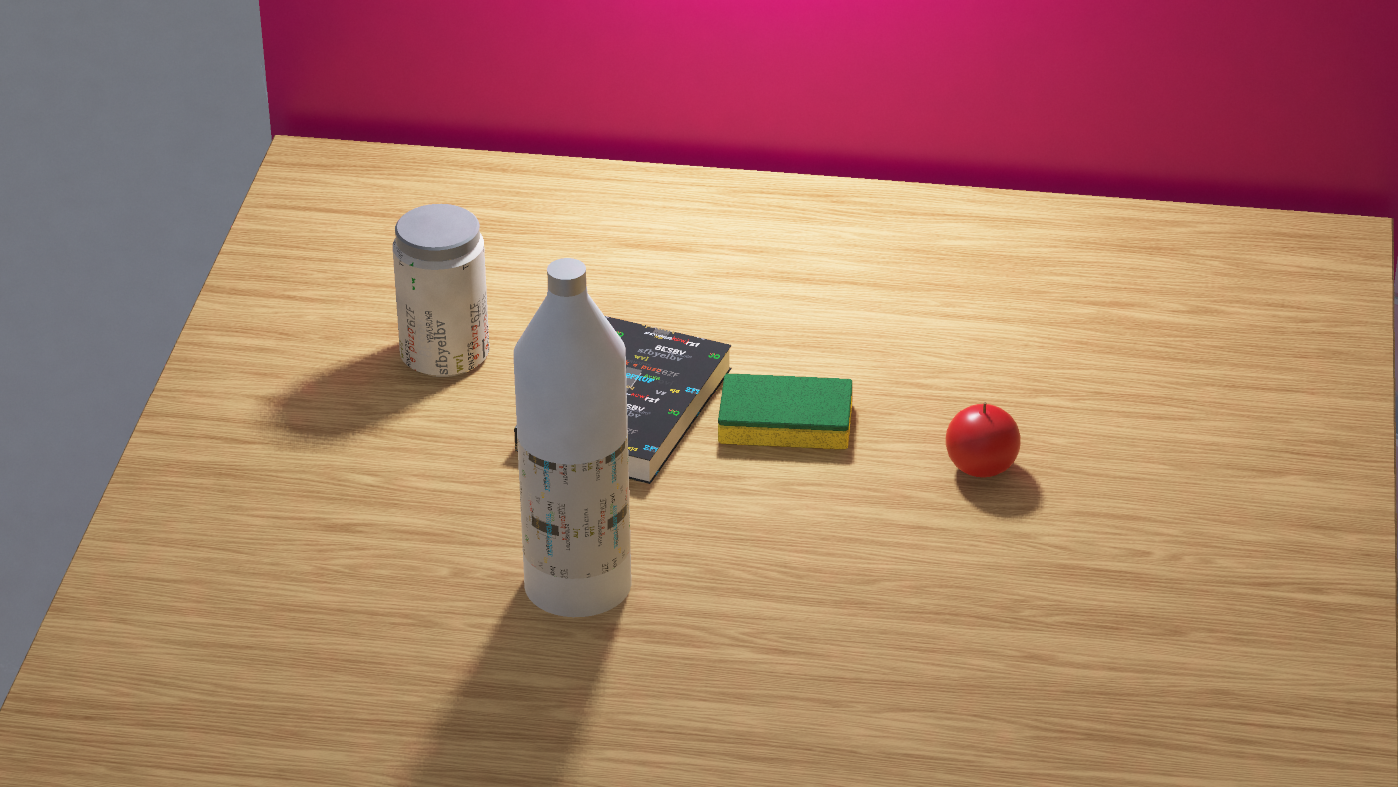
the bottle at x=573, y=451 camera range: 2.77 metres.
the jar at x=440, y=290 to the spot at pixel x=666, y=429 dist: 0.24 metres.
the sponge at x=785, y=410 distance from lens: 3.05 metres.
